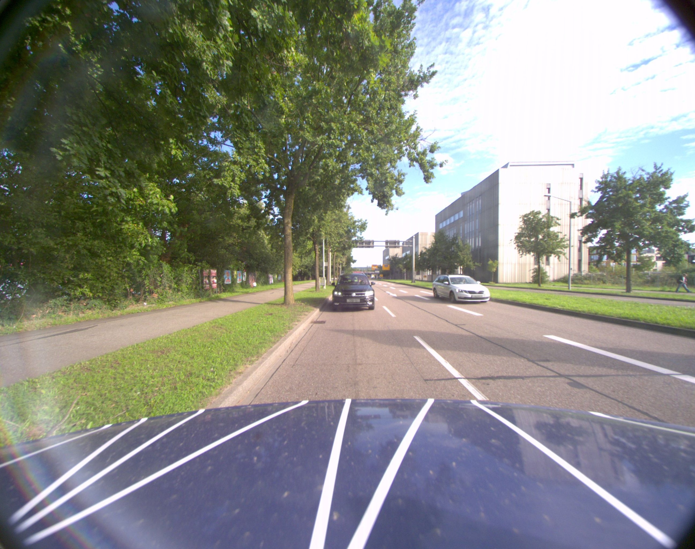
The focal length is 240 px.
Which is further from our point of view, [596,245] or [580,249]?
[580,249]

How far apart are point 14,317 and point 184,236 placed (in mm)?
7323

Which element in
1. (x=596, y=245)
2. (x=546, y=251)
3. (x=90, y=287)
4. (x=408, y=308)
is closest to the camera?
(x=90, y=287)

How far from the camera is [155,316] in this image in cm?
860

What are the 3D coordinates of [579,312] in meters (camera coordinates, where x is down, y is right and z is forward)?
(1.24, 8.21, 8.68)

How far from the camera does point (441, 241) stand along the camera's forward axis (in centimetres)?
5766

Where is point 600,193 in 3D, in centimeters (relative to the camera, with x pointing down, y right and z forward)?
(-734, 2204, 2137)

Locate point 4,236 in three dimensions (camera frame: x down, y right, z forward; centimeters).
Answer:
(-105, -884, 626)

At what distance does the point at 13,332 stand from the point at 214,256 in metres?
11.6

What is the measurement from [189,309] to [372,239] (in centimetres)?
2895

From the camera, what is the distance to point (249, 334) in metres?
6.43

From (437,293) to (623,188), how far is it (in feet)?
64.9

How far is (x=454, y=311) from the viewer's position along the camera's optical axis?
10.4 metres

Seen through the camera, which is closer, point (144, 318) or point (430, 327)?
point (430, 327)

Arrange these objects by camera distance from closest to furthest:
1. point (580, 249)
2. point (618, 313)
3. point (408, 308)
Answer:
point (618, 313) < point (408, 308) < point (580, 249)

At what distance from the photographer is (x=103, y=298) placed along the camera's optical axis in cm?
765

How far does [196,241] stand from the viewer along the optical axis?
16.4 m

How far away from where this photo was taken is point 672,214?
19.6 meters

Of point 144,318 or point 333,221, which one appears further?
point 333,221

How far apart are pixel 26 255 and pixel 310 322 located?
836 cm

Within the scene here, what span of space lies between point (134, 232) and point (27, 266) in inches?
105

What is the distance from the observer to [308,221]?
50.3ft

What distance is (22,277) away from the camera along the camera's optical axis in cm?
594
